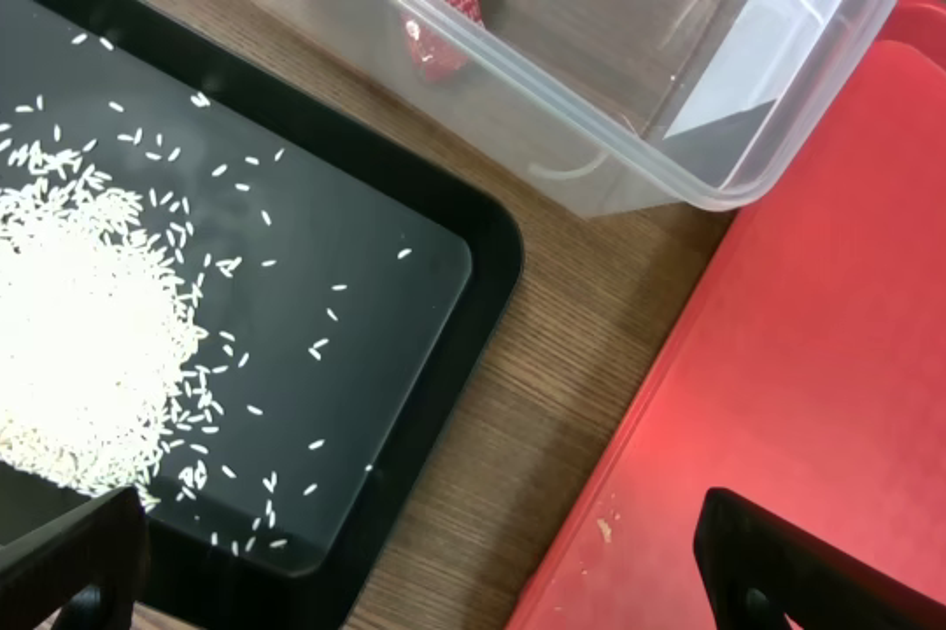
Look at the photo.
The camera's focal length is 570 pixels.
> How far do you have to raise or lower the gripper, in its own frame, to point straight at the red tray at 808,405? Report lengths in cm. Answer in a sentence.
In the gripper's frame, the vertical correction needed to align with the red tray at 808,405 is 9.0 cm down.
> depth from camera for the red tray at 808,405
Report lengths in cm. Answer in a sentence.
That's 27.8 cm.
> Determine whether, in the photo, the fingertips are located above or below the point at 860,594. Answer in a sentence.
The fingertips appear above the point at 860,594 in the photo.
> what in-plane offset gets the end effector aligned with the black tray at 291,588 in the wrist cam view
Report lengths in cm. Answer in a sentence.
Correction is 5.6 cm to the left and 13.4 cm down.
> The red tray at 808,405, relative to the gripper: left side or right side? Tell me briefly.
The red tray at 808,405? right.
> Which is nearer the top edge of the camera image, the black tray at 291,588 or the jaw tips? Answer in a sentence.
The jaw tips are nearer the top of the camera image than the black tray at 291,588.
